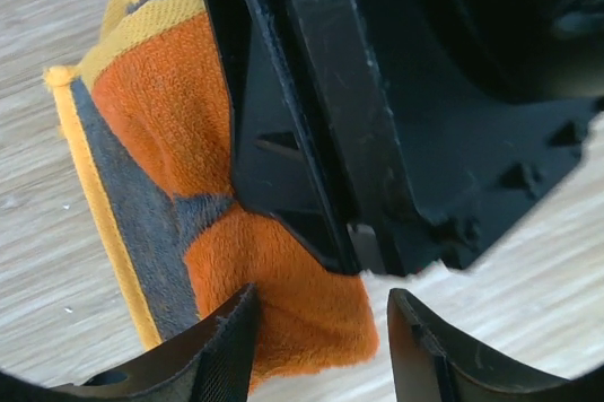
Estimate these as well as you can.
Operator: Is the cloth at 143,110 at a distance of less than 19 cm from the tips of the gripper fingers?
Robot: yes
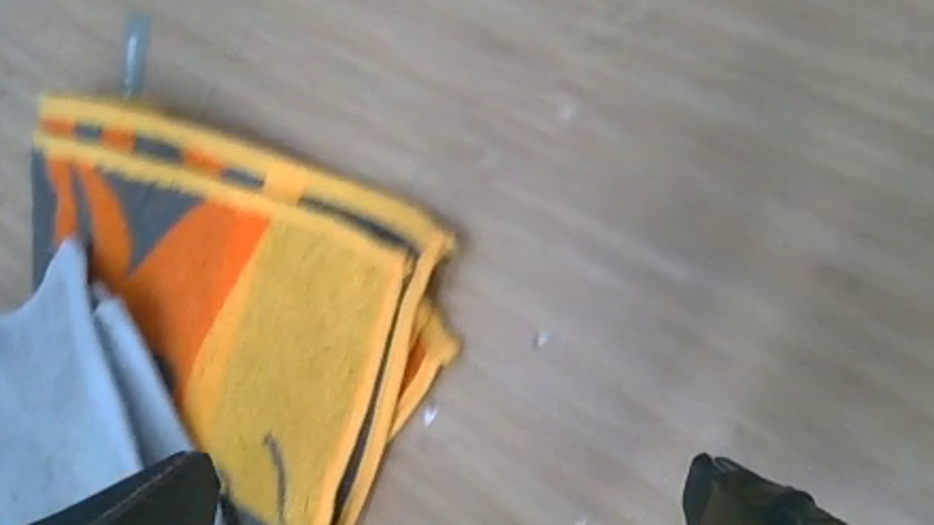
Operator: Is the cloth at 273,277 at a distance of less than 30 cm from the tips of the gripper fingers?
Robot: yes
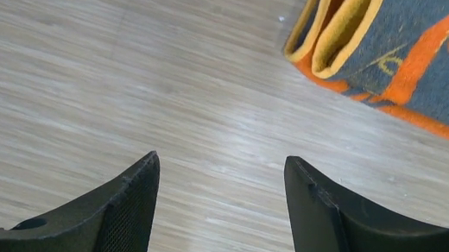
Operator: Is the towel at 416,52 at a distance of less than 27 cm from the tips of the gripper fingers?
Robot: yes
